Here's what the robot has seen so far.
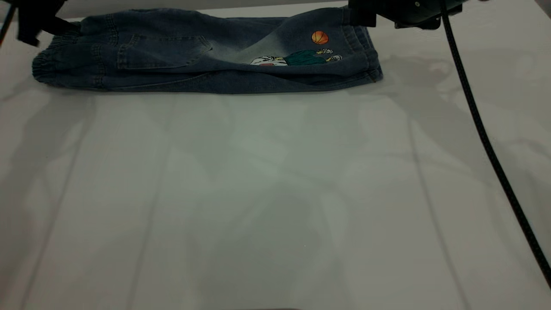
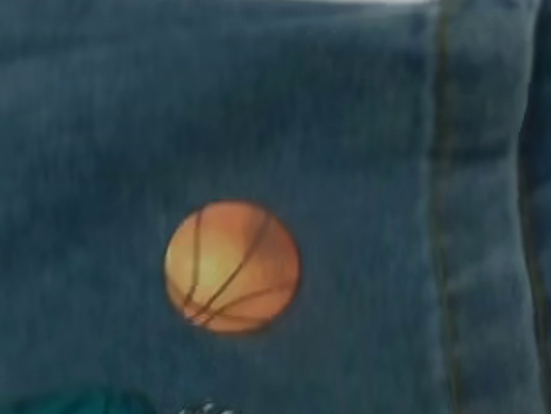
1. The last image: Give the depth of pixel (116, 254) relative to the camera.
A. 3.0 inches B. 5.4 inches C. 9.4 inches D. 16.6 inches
C
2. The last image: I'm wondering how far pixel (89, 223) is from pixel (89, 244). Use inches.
0.2 inches.
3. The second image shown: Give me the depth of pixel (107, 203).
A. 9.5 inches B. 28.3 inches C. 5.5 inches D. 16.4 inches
A
